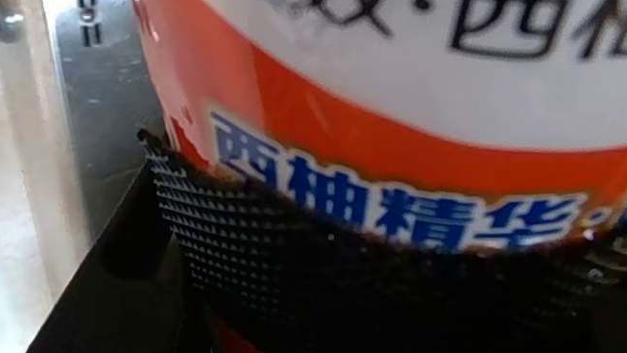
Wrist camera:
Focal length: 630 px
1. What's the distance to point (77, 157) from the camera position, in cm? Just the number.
50.5
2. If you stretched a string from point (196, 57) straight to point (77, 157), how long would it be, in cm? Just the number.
48.2
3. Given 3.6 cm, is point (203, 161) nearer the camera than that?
no
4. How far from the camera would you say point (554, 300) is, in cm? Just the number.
7.3
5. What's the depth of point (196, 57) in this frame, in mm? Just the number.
59
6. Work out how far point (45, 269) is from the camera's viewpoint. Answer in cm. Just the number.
66.5
